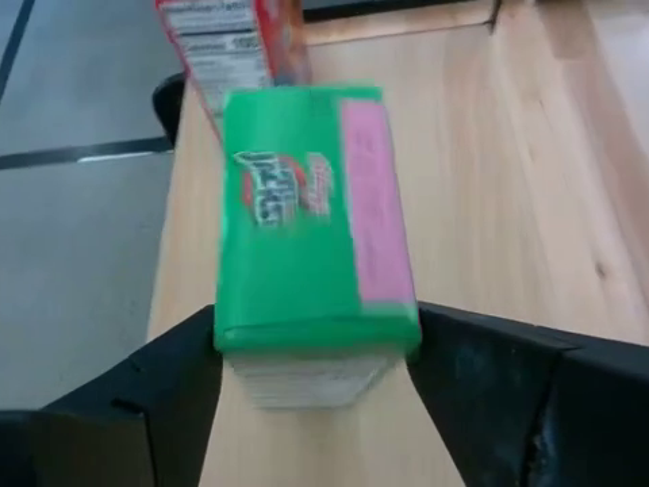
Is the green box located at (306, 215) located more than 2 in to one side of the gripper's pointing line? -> nope
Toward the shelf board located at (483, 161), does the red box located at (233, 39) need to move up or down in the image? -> down
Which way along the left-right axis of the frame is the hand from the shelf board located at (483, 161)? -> left
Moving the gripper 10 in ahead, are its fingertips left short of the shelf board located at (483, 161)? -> nope
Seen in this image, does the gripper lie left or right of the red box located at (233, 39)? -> right
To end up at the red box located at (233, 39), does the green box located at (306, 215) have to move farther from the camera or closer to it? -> farther
